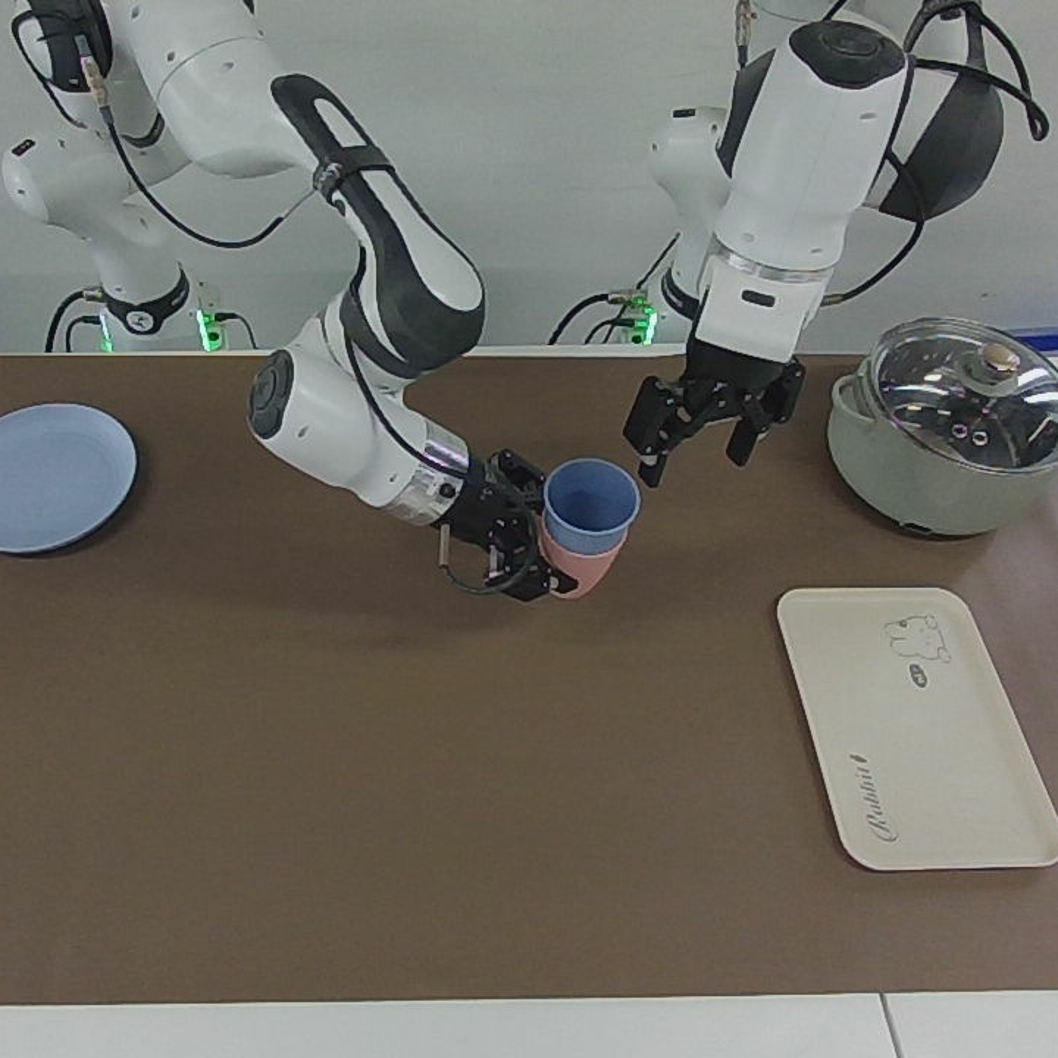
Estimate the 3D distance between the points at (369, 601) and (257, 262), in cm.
110.0
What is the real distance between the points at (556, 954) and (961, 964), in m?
0.36
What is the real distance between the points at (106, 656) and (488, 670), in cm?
41.0
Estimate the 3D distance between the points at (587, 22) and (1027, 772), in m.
1.28
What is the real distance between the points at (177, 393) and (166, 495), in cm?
17.2
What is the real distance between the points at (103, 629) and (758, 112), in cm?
79.8
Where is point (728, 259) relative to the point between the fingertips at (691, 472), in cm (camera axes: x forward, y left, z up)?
-16.6, 2.3, 13.5
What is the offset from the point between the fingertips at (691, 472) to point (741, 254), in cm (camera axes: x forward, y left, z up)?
-17.1, 1.5, 13.6
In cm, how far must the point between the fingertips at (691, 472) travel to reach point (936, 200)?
26.8
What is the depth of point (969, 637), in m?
0.99
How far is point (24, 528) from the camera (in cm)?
105.3
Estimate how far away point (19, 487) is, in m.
1.08
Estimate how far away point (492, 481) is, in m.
0.79
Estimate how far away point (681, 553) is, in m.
1.06
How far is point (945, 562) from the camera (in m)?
1.06
